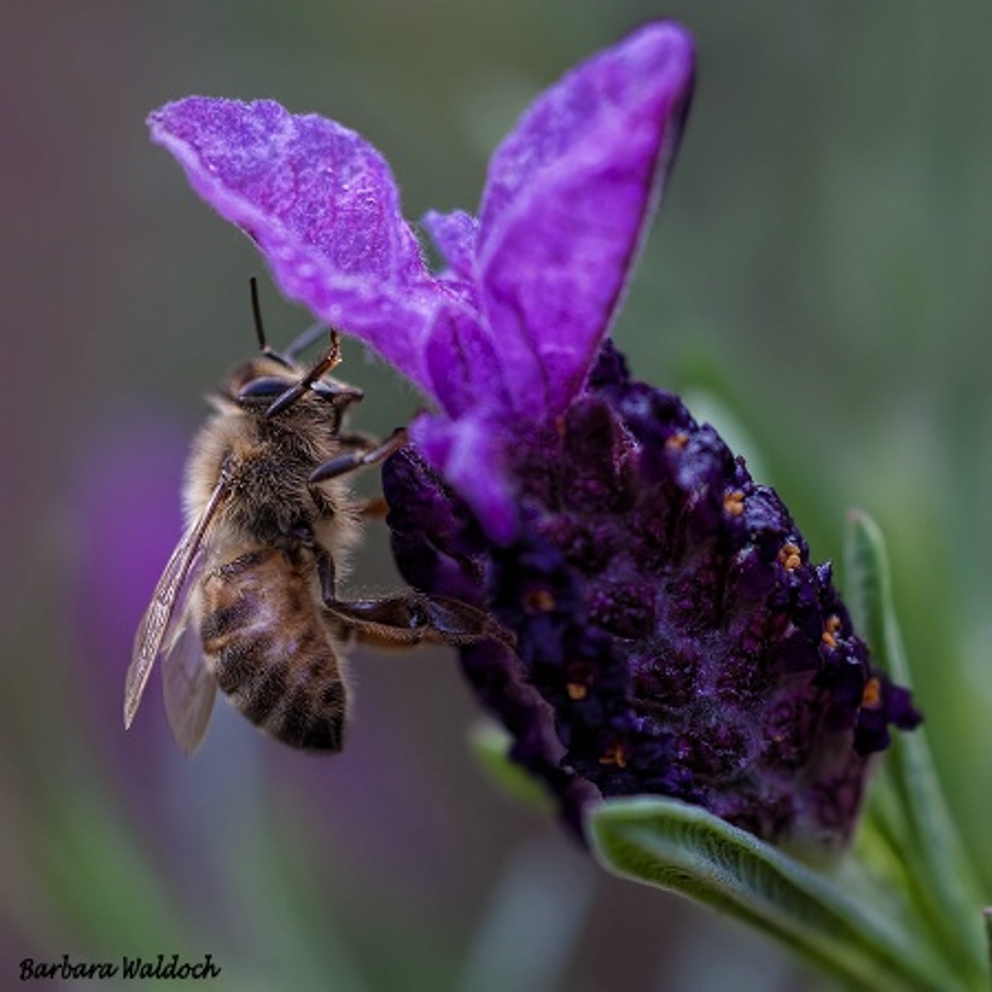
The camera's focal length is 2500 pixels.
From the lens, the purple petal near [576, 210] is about 72 mm away.
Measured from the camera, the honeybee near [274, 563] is 92 mm away.
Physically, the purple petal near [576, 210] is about 12 mm in length.
